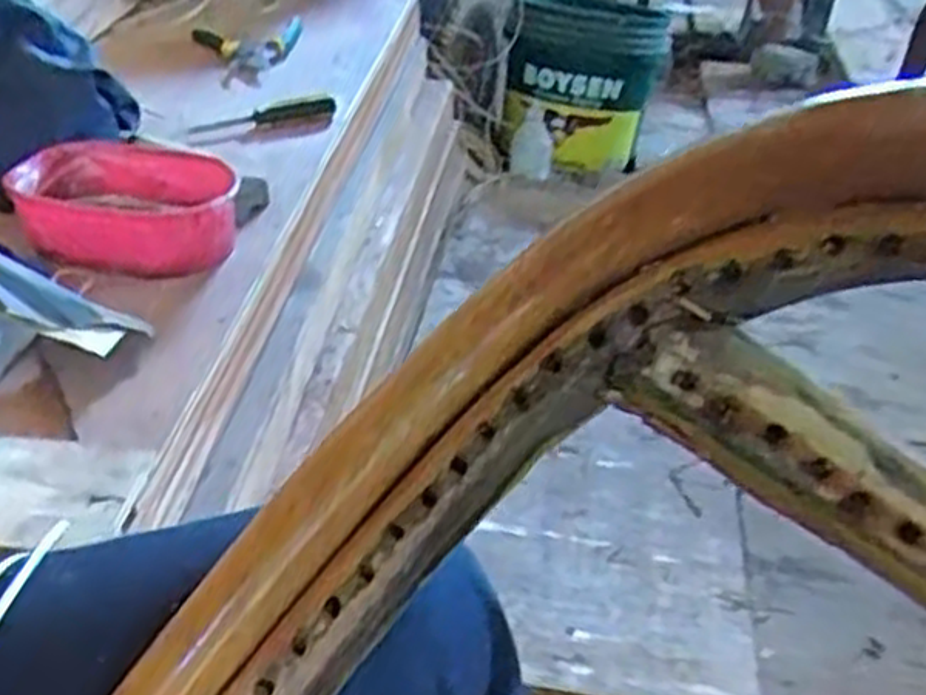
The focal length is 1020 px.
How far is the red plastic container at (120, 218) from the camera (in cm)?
85.5
